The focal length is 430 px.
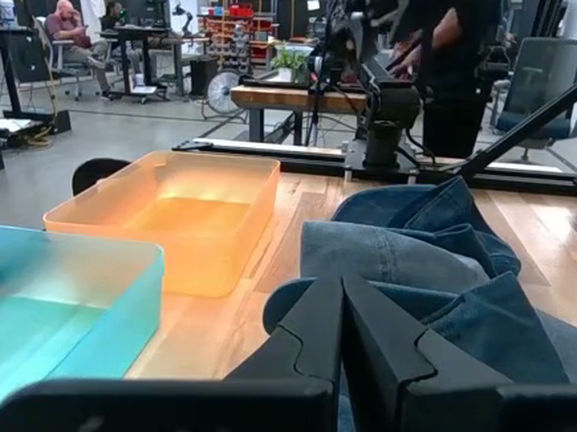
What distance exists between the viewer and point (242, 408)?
1.36 inches

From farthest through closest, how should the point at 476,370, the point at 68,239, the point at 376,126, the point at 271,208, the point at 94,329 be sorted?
the point at 376,126
the point at 271,208
the point at 68,239
the point at 94,329
the point at 476,370

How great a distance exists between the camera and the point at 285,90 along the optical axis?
1.79 metres

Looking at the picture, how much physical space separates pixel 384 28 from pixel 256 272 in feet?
1.23

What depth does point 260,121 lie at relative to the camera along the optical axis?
1.84 m

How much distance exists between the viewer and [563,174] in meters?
0.73

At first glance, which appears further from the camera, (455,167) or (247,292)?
(455,167)

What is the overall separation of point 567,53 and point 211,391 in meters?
2.65

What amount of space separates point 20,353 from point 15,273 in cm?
9.4

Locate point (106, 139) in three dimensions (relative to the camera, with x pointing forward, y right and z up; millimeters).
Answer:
(3953, -1641, 690)

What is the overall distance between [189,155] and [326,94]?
1226 millimetres

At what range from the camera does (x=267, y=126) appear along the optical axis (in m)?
2.09

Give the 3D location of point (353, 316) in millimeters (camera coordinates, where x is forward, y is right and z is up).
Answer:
(84, 13, -20)

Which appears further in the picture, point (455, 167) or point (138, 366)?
point (455, 167)

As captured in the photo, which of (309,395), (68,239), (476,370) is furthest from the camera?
(68,239)

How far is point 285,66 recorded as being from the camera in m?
2.14

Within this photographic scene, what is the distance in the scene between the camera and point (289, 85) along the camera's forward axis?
1.91 metres

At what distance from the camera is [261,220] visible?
516mm

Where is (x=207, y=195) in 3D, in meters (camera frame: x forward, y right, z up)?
(0.643, -0.119, 0.030)

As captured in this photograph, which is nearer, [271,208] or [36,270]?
[36,270]

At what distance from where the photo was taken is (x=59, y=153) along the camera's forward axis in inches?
140.39

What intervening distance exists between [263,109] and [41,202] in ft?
5.42

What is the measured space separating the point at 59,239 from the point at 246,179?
294mm
